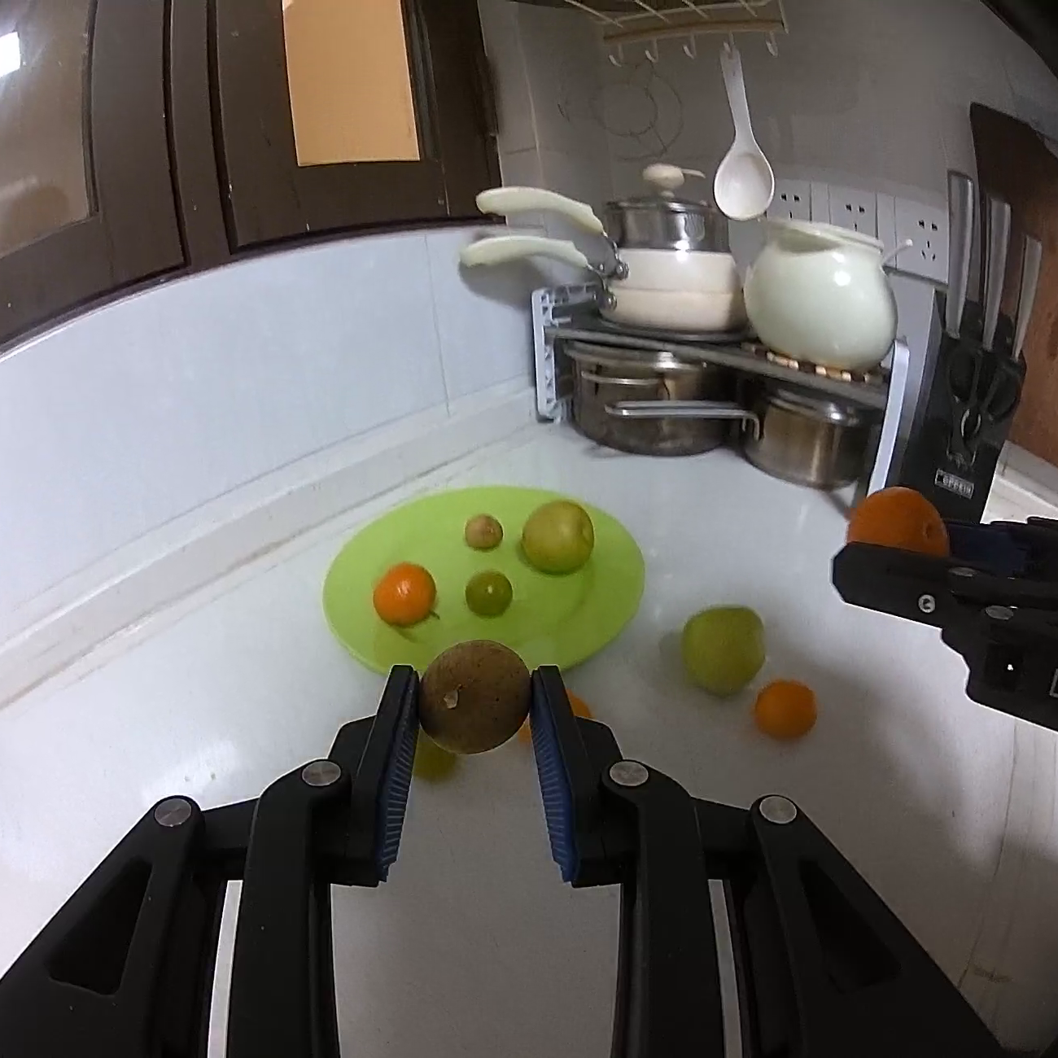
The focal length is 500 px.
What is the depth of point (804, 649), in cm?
26.0
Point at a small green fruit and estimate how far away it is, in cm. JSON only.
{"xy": [488, 592], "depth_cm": 30.4}
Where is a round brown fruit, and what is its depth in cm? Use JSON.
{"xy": [473, 707], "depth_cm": 10.6}
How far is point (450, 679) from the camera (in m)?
0.109
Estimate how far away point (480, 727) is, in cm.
10.6
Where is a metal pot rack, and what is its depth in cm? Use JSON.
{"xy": [715, 349], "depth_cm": 39.4}
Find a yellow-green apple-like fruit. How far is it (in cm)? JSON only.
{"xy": [557, 537], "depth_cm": 32.2}
